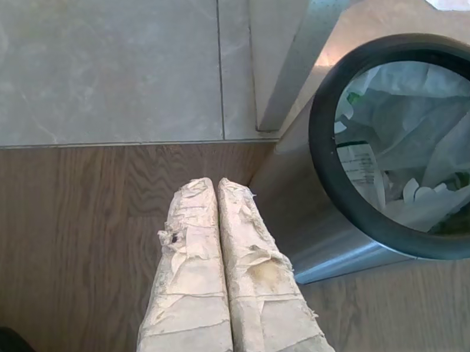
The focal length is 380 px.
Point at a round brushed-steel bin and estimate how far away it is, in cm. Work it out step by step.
Location: (336, 236)
Opposite edges: (379, 39), (414, 258)
Apparent size = √((414 - 379)² + (258 - 39)²) = 222 px
Real size ≈ 20.0 cm
Distance from the camera = focal length · real size / apparent size = 380 · 20.0 / 222 = 34.2 cm
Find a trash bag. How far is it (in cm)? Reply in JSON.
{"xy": [422, 137], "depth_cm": 41.5}
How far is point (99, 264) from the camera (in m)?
0.644
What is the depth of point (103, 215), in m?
0.661
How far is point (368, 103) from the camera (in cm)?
40.4
